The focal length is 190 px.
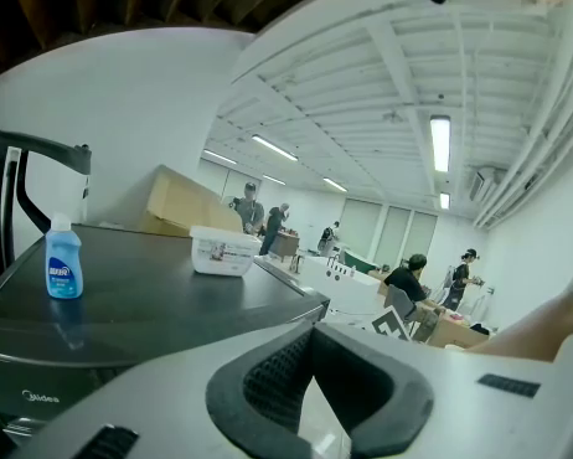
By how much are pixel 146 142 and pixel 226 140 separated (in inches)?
151.43

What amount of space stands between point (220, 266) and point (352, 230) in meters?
4.456

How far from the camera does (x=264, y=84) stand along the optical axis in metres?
2.155

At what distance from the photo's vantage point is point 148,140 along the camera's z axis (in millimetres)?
1171

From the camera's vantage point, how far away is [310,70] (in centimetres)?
168.1

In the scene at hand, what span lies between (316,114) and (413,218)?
3.274 m

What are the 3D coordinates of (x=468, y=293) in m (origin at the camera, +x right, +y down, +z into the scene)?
(3.904, 1.406, 2.833)

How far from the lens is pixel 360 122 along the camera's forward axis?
7.775ft

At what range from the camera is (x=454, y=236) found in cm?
338.3

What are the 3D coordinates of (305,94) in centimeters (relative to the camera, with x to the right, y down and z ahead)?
(21.9, -180.7, 218.3)

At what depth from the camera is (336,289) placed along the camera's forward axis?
319.5cm

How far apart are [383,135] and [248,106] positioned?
90.24 inches

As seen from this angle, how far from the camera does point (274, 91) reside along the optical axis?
227.2 centimetres

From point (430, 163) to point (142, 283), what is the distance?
3423 millimetres

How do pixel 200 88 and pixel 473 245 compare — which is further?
pixel 473 245

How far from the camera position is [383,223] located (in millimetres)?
4083

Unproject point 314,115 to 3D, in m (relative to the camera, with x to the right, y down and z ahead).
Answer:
(0.387, -1.709, 2.533)

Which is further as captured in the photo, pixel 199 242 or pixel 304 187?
pixel 304 187

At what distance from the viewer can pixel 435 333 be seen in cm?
170.9

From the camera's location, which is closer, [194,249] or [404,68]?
[194,249]

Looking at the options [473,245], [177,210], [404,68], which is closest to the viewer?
[177,210]

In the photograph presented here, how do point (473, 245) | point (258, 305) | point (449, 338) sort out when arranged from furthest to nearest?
point (473, 245) > point (449, 338) > point (258, 305)

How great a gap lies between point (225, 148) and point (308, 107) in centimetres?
312.3
